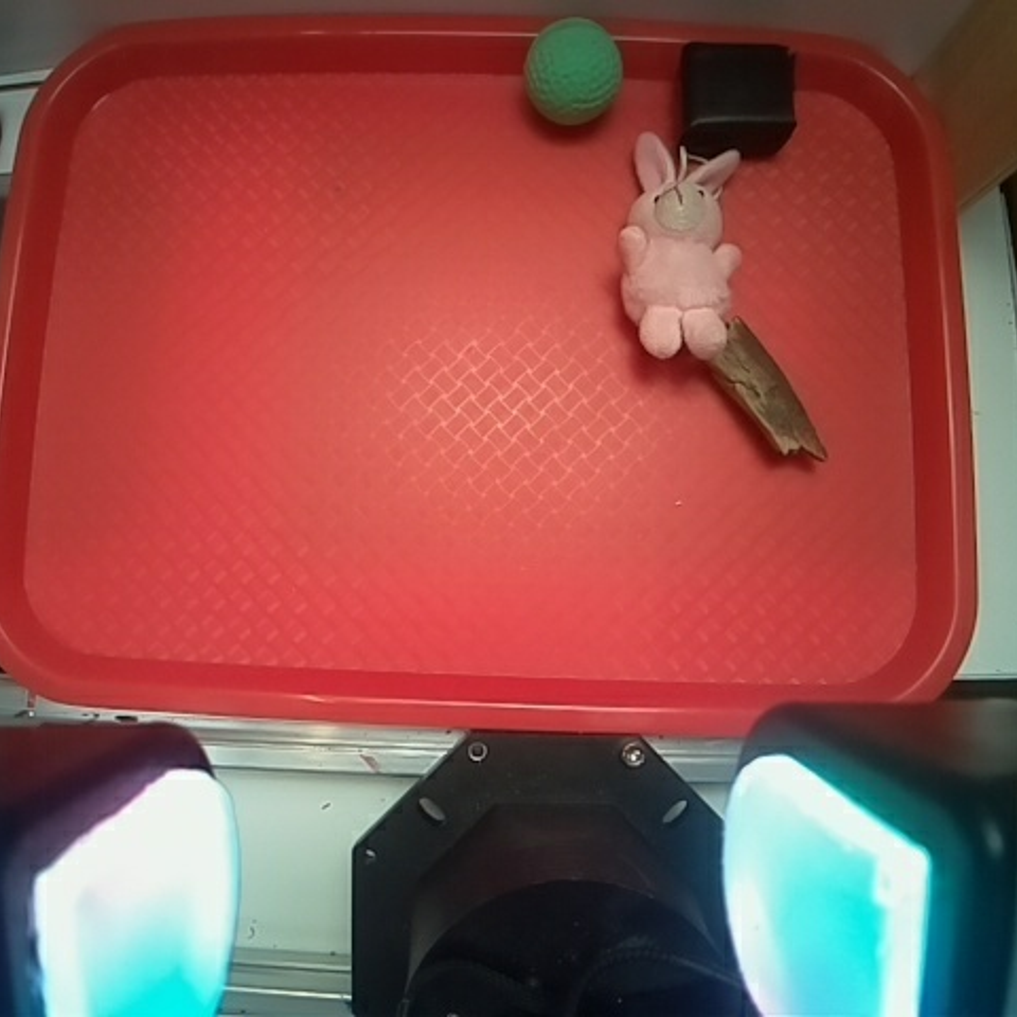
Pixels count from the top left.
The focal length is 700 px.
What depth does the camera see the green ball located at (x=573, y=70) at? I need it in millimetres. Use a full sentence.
From the lens, the green ball located at (x=573, y=70) is about 276 millimetres away.
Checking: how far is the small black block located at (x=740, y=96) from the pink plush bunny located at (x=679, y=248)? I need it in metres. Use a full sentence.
The vector from the small black block located at (x=740, y=96) to the pink plush bunny located at (x=679, y=248) has a length of 0.082 metres.
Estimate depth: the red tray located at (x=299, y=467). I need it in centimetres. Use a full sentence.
The distance from the camera to the red tray located at (x=299, y=467) is 29.3 centimetres.
